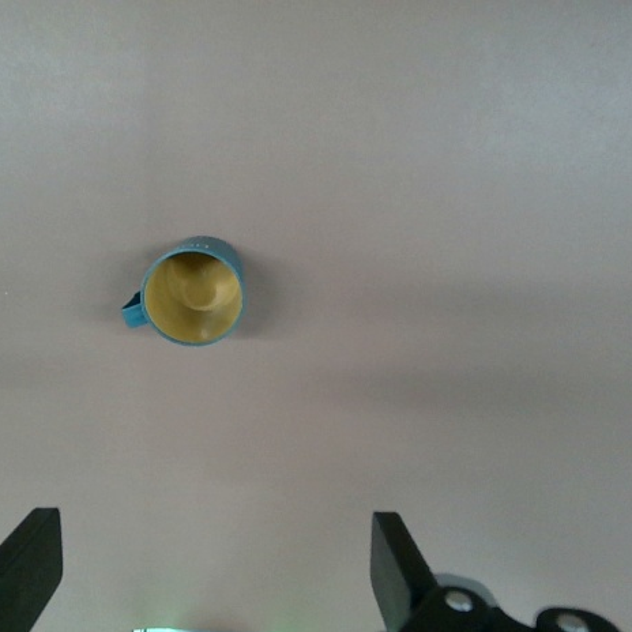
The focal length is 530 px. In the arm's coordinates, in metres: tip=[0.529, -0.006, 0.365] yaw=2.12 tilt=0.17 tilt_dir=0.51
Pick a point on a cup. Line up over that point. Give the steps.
Cup: at (191, 296)
Spot straight below the gripper: (243, 296)
Offset right in the picture: about -0.053 m
Offset up in the picture: about -0.010 m
Picture right, in the arm's axes = (cos(yaw), sin(yaw)) = (cos(2.12), sin(2.12)) = (-0.522, 0.853)
Picture up, in the arm's axes = (-sin(yaw), cos(yaw)) = (-0.853, -0.522)
Move = offset right * picture right + offset up * picture up = -0.053 * (-0.522, 0.853) + (-0.010) * (-0.853, -0.522) = (0.036, -0.040) m
Target = tip + move = (0.529, -0.006) + (0.036, -0.040) = (0.565, -0.046) m
Distance to move = sqrt(0.036^2 + (-0.040)^2) = 0.054 m
Lined up to begin with (within 0.02 m)? 0.054 >= 0.02, so no
